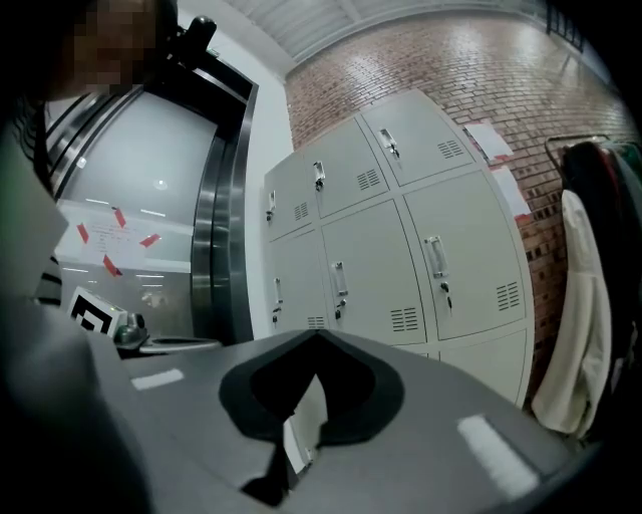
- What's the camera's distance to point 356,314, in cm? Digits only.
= 43.2
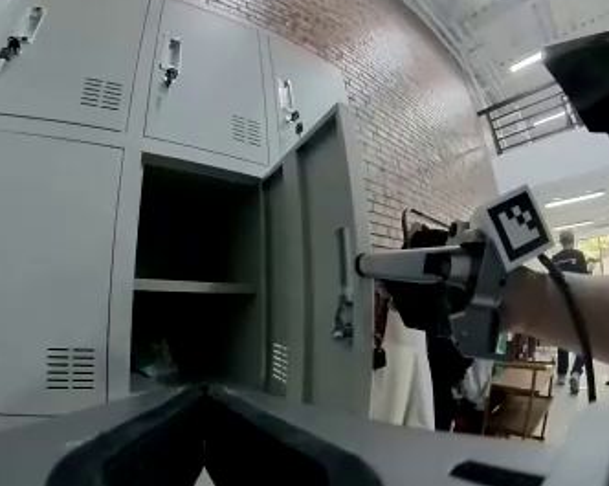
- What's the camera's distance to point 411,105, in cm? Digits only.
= 253.6
